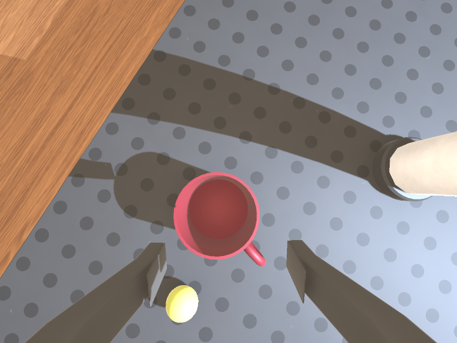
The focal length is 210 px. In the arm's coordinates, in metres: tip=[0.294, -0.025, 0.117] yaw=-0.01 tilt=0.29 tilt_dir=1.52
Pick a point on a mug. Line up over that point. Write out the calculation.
Mug: at (218, 217)
Where the gripper would land: (224, 220)
Gap right in the image ≈ -0.009 m
Gap up in the image ≈ 0.004 m
Image right, in the arm's axes = (cos(yaw), sin(yaw)) = (cos(-0.01), sin(-0.01)) = (1.000, -0.010)
Image up, in the arm's axes = (-sin(yaw), cos(yaw)) = (0.010, 1.000)
Move = gap right × image right + gap up × image up = -0.009 × (1.000, -0.010) + 0.004 × (0.010, 1.000) = (-0.009, 0.004) m
New position = tip + move = (0.294, -0.025) + (-0.009, 0.004) = (0.285, -0.021) m
Distance to move = √((-0.009)² + 0.004²) = 0.010 m
Lined up before moving (within 0.02 m)? 0.010 < 0.02, so yes
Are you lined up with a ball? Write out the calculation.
Ball: at (181, 303)
Where the gripper would land: (224, 220)
Gap right in the image ≈ -0.052 m
Gap up in the image ≈ -0.091 m
Image right, in the arm's axes = (cos(yaw), sin(yaw)) = (cos(-0.01), sin(-0.01)) = (1.000, -0.010)
Image up, in the arm's axes = (-sin(yaw), cos(yaw)) = (0.010, 1.000)
Move = gap right × image right + gap up × image up = -0.052 × (1.000, -0.010) + (-0.091) × (0.010, 1.000) = (-0.053, -0.090) m
New position = tip + move = (0.294, -0.025) + (-0.053, -0.090) = (0.241, -0.115) m
Distance to move = √((-0.053)² + (-0.090)²) = 0.104 m
Lined up (within 0.02 m)? 0.104 ≥ 0.02, so no
